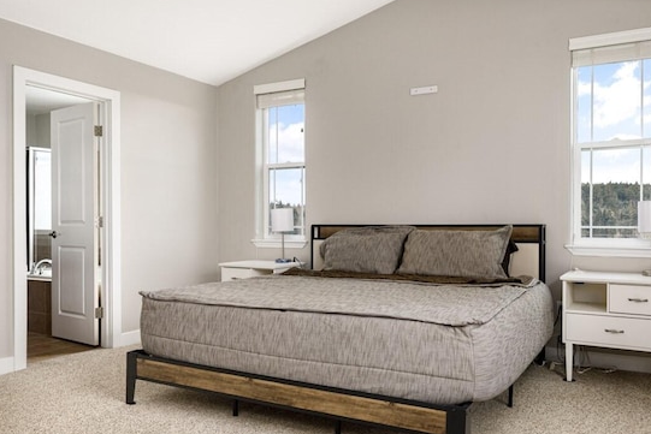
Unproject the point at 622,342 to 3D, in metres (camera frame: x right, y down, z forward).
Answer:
(1.77, 0.75, 3.22)

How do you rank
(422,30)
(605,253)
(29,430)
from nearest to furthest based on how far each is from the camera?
1. (29,430)
2. (605,253)
3. (422,30)

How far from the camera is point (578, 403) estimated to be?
2981mm

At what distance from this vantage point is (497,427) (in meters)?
2.60

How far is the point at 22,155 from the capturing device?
3800 millimetres

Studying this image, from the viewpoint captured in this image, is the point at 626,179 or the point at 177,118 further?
the point at 177,118

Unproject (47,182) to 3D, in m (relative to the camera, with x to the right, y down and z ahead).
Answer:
(-3.23, -0.40, 6.39)

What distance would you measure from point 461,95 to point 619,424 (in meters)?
2.56

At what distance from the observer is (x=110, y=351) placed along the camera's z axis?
170 inches

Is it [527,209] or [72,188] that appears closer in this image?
[527,209]

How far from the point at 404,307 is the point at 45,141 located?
5576 millimetres

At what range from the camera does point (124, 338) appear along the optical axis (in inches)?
179

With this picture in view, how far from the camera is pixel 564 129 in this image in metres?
3.85

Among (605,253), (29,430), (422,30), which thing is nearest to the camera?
(29,430)

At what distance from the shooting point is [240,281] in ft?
11.8

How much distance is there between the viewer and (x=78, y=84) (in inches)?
165

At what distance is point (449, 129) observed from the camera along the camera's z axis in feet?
14.0

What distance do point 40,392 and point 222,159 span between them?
2.81m

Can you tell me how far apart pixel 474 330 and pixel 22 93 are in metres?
3.41

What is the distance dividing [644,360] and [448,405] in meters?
2.23

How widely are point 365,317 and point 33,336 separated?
3.95 m

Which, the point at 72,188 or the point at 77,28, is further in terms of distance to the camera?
the point at 72,188

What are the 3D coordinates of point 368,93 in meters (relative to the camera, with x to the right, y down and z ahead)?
(0.37, -1.05, 4.65)
